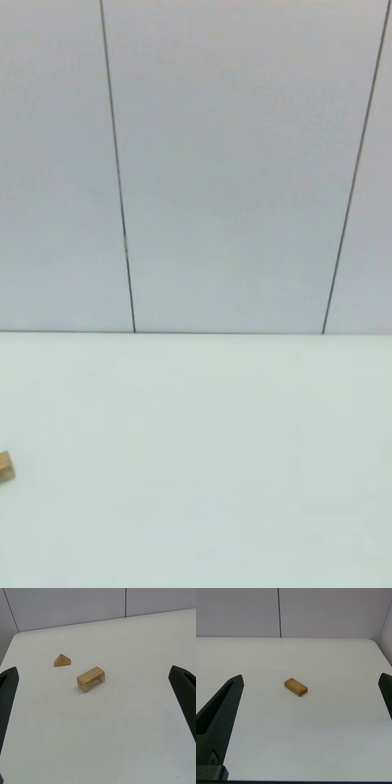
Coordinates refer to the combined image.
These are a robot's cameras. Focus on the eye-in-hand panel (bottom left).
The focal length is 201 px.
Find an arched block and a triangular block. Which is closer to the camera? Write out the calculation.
Arched block: pixel (90, 678), depth ≈ 44.8 cm
Triangular block: pixel (62, 660), depth ≈ 54.7 cm
Comparison: 44.8 < 54.7
Closer to the camera: arched block
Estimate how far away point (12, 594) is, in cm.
65.3
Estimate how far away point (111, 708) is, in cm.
41.4
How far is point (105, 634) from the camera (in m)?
0.647
